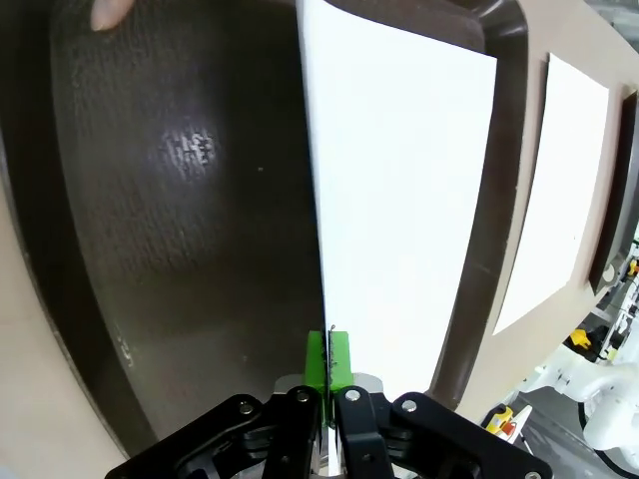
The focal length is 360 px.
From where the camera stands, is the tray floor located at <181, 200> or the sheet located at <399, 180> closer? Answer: the tray floor
